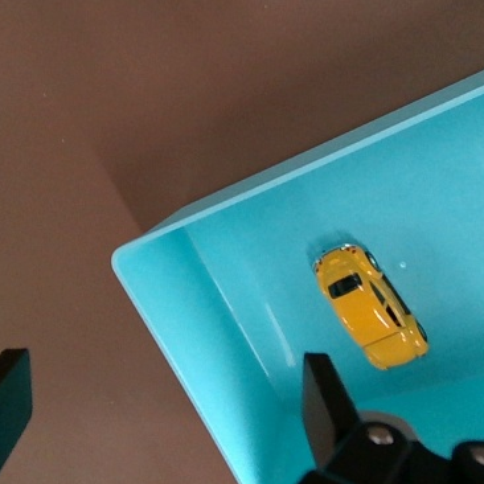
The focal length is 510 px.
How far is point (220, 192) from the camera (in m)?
0.405
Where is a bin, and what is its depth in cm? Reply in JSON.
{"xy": [228, 299], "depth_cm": 45.3}
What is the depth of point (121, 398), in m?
0.528
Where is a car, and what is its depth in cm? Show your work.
Position in the image: (370, 307)
Endpoints: (329, 252), (407, 362)
Size in pixels = sqrt((407 - 329)^2 + (362 - 252)^2) = 135 px
Actual size ≈ 10.2 cm
Distance = focal length * actual size / size in pixels = 510 * 10.2 / 135 = 38.5 cm
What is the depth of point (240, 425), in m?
0.400
